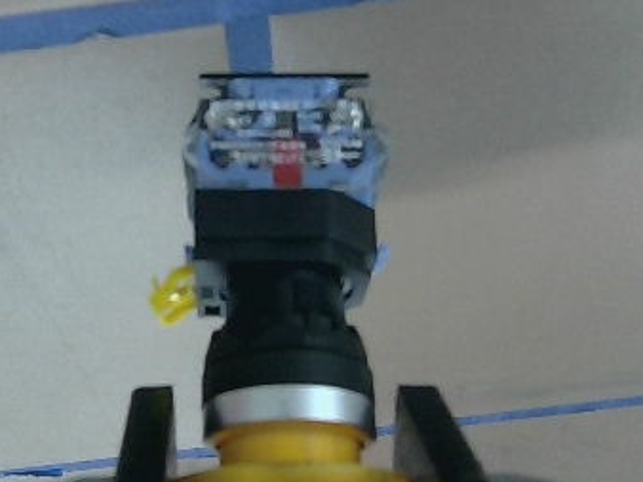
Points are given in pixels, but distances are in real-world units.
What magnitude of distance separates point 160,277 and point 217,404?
125 millimetres

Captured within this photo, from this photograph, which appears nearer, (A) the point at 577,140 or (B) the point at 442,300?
(A) the point at 577,140

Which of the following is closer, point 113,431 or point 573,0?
point 573,0

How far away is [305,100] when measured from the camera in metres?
0.16

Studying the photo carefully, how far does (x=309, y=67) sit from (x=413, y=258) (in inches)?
3.55

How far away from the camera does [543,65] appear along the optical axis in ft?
0.70

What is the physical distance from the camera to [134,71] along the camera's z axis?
0.19 meters

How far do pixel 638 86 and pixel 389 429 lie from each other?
0.667ft

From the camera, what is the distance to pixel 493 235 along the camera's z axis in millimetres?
270

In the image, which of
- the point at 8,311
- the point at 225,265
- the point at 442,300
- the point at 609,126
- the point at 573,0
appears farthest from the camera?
the point at 442,300

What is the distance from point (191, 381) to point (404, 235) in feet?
0.35

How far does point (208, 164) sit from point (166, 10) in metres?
0.04

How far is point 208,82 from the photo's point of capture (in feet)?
0.53

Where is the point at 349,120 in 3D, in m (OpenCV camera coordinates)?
(0.005, -0.022, 0.160)

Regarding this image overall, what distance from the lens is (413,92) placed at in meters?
0.21

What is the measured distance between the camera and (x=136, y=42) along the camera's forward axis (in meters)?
0.19

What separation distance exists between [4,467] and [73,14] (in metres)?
0.25

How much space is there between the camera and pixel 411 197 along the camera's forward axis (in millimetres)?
248

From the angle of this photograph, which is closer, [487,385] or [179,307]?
[179,307]

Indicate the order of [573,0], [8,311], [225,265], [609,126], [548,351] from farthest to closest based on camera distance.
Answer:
[548,351], [8,311], [609,126], [573,0], [225,265]

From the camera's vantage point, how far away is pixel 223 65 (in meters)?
0.20

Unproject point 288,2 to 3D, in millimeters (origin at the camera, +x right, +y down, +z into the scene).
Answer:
(-7, -50, 185)

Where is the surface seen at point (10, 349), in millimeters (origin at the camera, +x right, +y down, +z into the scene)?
(-103, 36, 288)
